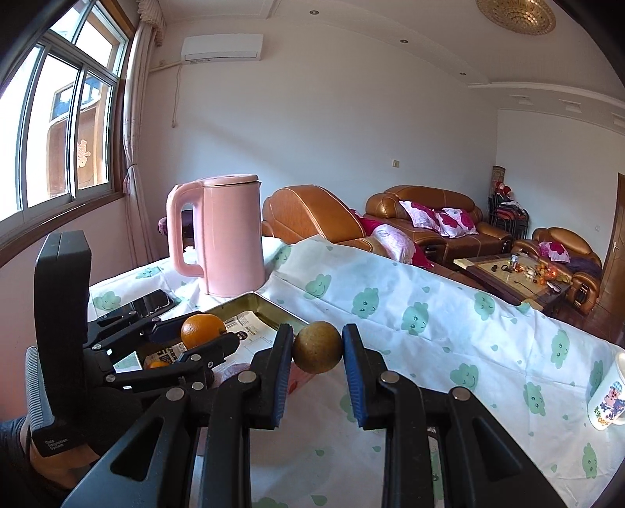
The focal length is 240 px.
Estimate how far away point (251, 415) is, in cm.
6.3
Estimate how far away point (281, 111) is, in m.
2.02
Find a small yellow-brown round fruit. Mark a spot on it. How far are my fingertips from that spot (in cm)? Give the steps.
Where the fingertips would meet: at (317, 335), depth: about 12.9 cm
Small yellow-brown round fruit: at (317, 346), depth: about 10.6 cm
Forward = object depth - fingertip depth = 10.6 - 12.9 = -2.3 cm
Right of the fingertips: about 0.0 cm
Down from the fingertips: about -0.1 cm
Total distance = sqrt(forward^2 + right^2 + down^2) = sqrt((-2.3)^2 + 0.0^2 + (-0.1)^2) = 2.3 cm
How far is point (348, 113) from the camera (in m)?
2.24
